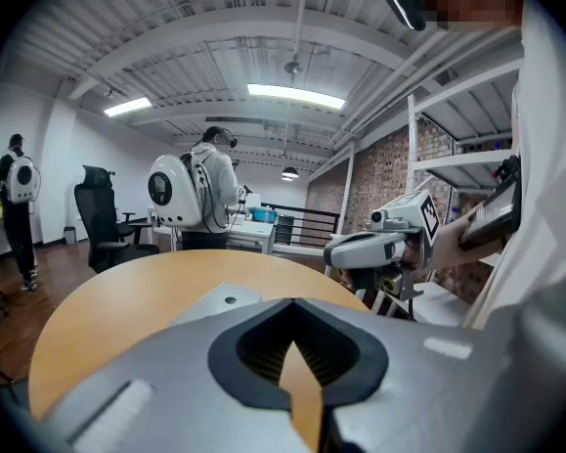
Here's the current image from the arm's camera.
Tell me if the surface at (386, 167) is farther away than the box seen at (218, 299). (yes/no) Yes
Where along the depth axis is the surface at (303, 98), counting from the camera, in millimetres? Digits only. 1328
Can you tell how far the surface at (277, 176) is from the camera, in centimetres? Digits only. 445.4
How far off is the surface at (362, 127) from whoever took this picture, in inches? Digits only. 72.2
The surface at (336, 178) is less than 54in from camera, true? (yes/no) No
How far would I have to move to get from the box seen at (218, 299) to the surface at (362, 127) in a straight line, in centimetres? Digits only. 264.0
